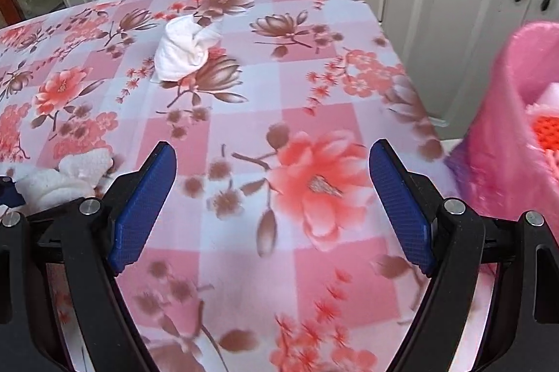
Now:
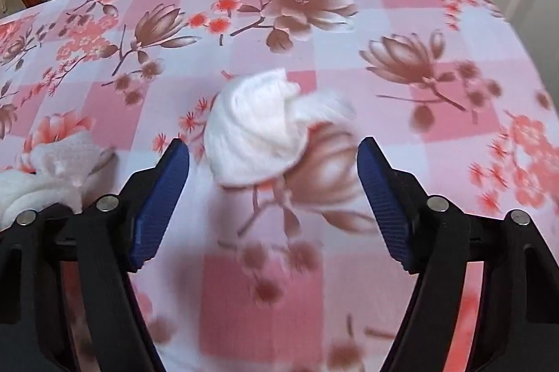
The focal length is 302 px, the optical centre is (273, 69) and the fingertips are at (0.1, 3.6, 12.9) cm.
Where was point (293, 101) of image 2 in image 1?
[198, 32]
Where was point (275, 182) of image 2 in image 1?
[190, 80]
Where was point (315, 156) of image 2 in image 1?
[214, 70]
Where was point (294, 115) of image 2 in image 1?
[197, 37]
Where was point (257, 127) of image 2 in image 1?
[177, 39]
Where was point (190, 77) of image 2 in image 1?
[152, 42]
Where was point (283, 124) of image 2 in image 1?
[191, 40]
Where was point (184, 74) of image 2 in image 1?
[148, 41]
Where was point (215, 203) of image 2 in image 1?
[157, 94]
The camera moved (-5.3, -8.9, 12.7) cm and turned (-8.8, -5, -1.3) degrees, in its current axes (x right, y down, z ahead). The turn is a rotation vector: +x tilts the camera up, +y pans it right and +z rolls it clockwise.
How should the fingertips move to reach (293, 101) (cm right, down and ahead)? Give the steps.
Same point in image 1: (198, 32)
Lens distortion: small
Corrected for the turn = (198, 32) rotated by (8.8, 5, 1.3) degrees = (225, -17)
Disparity in y = -17 - 101 = -118 px
Pixels from centre = -17 - 69 = -86 px
Depth = (focal length × move down - pixels from centre × move ahead) / disparity = (302 × (-8.9) - (-86) × 12.7) / (-118) = (-2687.8 - (-1092.2)) / (-118) = -1595.6 / (-118) = 13.5 cm
Right of the camera = (x - centre x) × depth / focal length = (293 - 273) × 13.5 / 302 = 0.9 cm
Down from the camera = (y - centre y) × depth / focal length = (101 - 69) × 13.5 / 302 = 1.4 cm
From the fingertips = (right, down, depth) - fingertips = (0.9, 1.4, 13.5) - (0.1, 3.6, 12.9) = (0.8, -2.2, 0.6) cm
Between the fingers? no
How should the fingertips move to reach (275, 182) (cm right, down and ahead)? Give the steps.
Same point in image 1: (190, 80)
Lens distortion: small
Corrected for the turn = (190, 80) rotated by (8.8, 5, 1.3) degrees = (218, 32)
Disparity in y = 32 - 182 = -150 px
Pixels from centre = 32 - 69 = -37 px
Depth = (focal length × move down - pixels from centre × move ahead) / disparity = (302 × (-8.9) - (-37) × 12.7) / (-150) = (-2687.8 - (-469.9)) / (-150) = -2217.9 / (-150) = 14.8 cm
Right of the camera ≈ 0.1 cm
Down from the camera ≈ 5.8 cm
From the fingertips = (right, down, depth) - fingertips = (0.1, 5.8, 14.8) - (0.1, 3.6, 12.9) = (0.0, 2.2, 1.9) cm
Between the fingers? no
